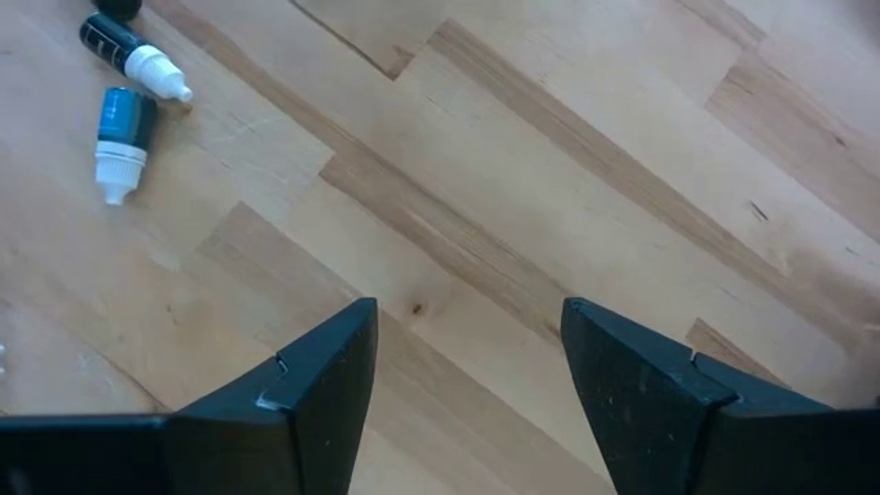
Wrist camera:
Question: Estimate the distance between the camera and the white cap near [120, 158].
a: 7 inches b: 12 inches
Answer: a: 7 inches

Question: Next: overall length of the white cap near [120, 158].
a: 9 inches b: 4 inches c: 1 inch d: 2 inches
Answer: c: 1 inch

